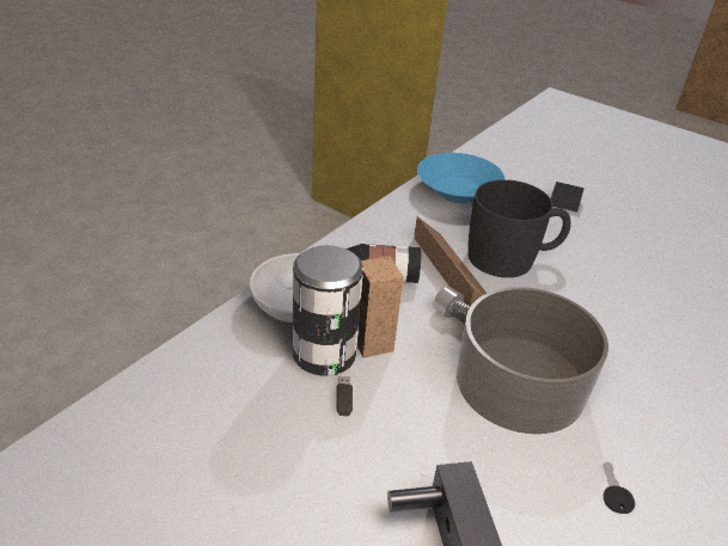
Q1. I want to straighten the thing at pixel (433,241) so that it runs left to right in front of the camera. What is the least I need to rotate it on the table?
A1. ~69°.

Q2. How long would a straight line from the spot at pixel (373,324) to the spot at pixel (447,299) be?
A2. ~11.0 centimeters.

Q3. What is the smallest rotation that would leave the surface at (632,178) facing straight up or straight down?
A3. ~0°.

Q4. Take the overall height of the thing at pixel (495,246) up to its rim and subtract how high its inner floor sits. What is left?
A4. ~8.3 centimeters.

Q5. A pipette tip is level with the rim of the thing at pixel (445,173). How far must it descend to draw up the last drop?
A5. ~2.5 centimeters.

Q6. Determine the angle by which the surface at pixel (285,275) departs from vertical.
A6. ~41°.

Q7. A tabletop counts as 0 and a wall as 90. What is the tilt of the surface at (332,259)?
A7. ~0°.

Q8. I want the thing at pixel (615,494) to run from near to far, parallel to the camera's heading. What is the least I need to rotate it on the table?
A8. ~3°.

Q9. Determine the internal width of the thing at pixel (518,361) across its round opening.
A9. ~12.6 centimeters.

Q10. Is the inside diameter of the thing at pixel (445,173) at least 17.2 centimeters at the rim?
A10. Nope.

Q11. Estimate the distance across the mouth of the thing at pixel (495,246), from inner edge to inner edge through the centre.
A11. ~8.8 centimeters.

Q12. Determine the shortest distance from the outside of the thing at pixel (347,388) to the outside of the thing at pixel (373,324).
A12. ~3.5 centimeters.

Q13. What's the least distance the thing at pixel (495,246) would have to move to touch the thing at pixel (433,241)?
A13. ~1.0 centimeters.

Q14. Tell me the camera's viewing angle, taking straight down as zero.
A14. ~53°.

